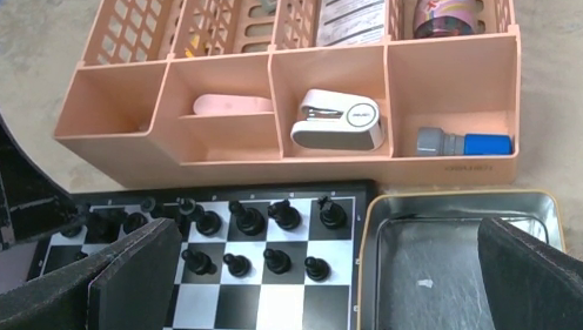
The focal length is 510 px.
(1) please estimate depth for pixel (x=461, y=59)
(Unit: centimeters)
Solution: 33.0 centimeters
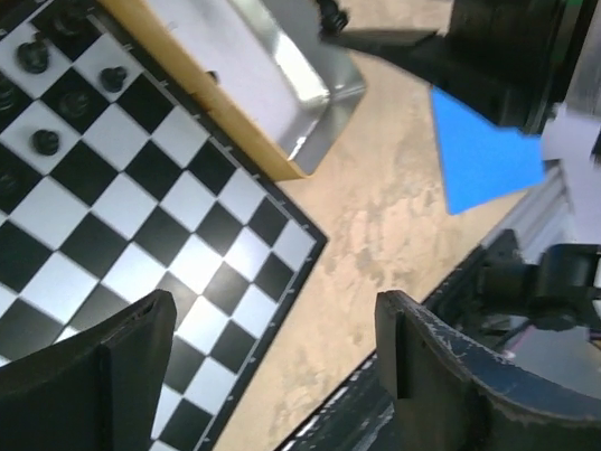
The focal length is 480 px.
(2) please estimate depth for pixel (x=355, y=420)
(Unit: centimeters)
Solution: 45.9 centimeters
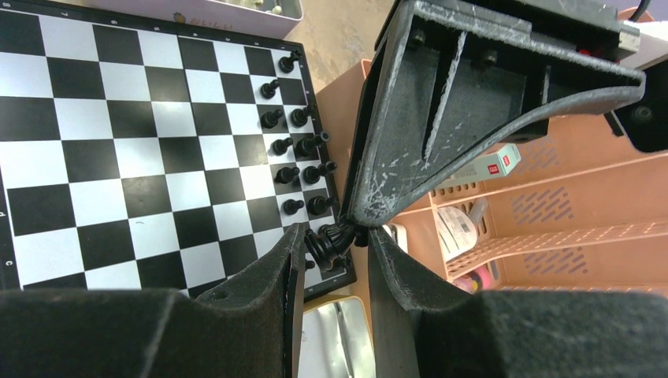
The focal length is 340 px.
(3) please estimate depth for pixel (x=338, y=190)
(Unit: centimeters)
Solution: 38.7 centimeters
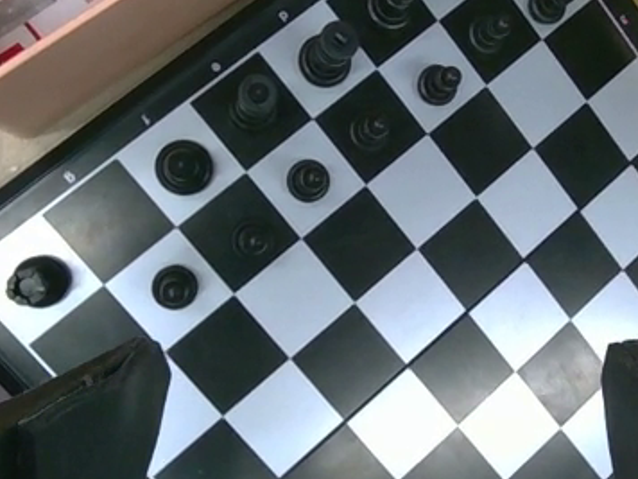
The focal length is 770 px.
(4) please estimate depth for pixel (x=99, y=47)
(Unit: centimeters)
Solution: 23.8 centimeters
